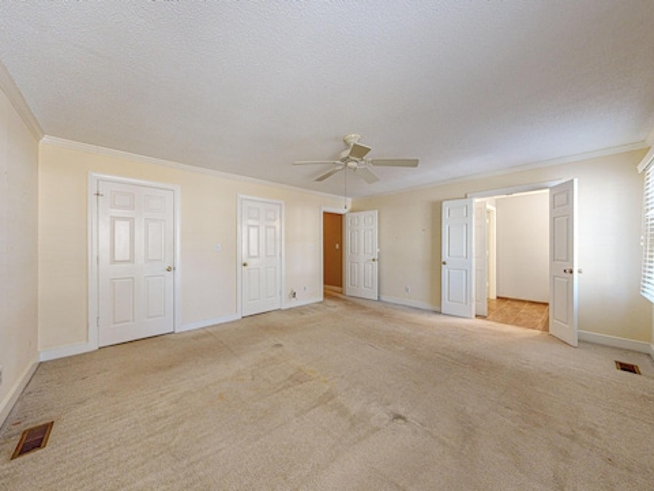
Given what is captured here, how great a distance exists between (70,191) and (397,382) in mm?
4056

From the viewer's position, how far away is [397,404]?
7.12 feet

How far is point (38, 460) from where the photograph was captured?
139 centimetres

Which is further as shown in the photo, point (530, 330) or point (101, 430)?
point (530, 330)

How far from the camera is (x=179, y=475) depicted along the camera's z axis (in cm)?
139

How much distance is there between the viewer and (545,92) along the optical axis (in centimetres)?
227

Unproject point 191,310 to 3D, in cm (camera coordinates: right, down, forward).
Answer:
(-208, 97, 376)

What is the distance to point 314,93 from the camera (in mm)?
2075

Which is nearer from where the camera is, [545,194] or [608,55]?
[608,55]

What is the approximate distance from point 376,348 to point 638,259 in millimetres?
3272

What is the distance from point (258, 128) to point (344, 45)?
1316 mm

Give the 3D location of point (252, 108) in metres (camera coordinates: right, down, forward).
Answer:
(-0.68, -1.19, 2.24)

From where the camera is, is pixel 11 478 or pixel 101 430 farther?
pixel 101 430

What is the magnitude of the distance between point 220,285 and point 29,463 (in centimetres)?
283

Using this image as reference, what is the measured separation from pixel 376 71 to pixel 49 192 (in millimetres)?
3539

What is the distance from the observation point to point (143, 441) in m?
1.60

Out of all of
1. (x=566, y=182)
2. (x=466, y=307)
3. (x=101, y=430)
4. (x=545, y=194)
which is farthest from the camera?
(x=545, y=194)

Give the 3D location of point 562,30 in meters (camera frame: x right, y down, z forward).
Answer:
(1.30, -1.21, 1.64)

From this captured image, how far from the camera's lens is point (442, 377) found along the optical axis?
104 inches

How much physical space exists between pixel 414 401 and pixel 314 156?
2898 millimetres

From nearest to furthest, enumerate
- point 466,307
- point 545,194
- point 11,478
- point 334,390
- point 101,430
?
point 11,478 → point 101,430 → point 334,390 → point 466,307 → point 545,194

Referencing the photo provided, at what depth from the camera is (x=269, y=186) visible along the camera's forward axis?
4810 millimetres

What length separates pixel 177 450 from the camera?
1.56m
